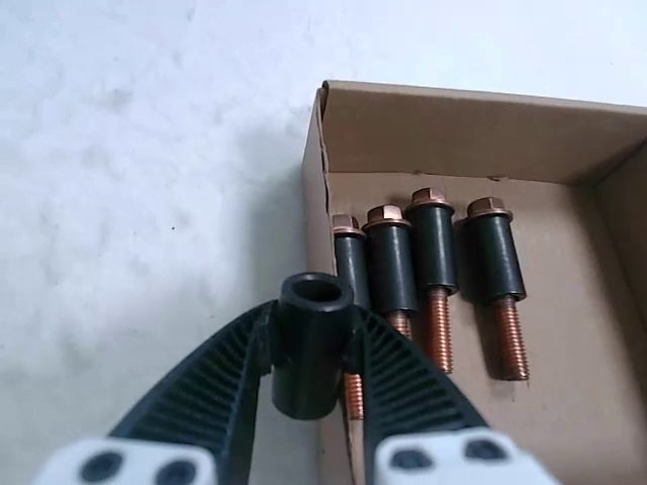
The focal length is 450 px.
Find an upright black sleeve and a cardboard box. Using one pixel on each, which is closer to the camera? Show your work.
Upright black sleeve: pixel (308, 337), depth: about 11.8 cm
Cardboard box: pixel (454, 125), depth: about 19.0 cm
Depths: 11.8 < 19.0
Closer: upright black sleeve
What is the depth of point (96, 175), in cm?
19.0
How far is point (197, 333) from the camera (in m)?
0.170
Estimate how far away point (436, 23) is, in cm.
27.3
